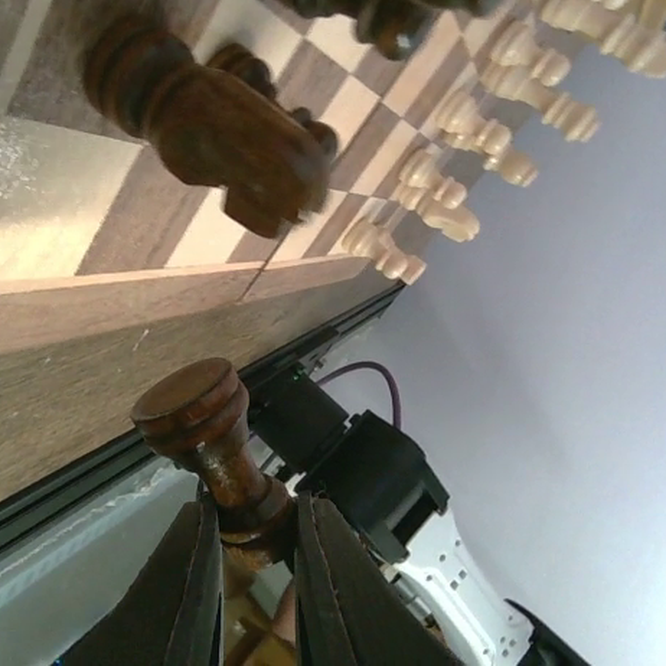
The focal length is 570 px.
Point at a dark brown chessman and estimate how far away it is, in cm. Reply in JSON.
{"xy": [189, 417], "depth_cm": 8.1}
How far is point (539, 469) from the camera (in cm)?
67.3
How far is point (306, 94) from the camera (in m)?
0.133
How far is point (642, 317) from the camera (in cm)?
58.0
